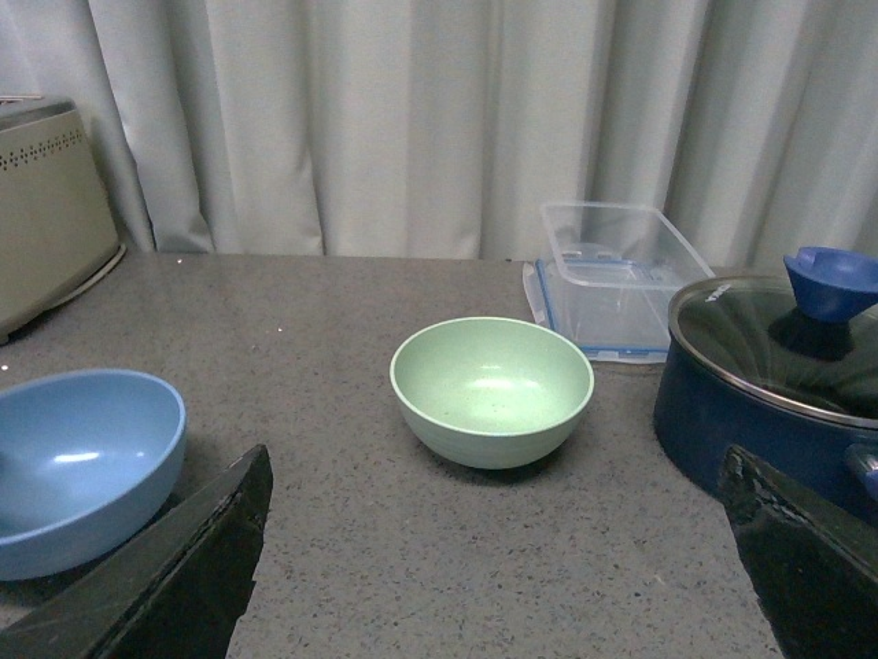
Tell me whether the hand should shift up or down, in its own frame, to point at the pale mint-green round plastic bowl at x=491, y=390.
down

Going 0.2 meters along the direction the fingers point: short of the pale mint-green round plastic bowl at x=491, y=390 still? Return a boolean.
true

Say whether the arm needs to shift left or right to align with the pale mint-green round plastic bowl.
right

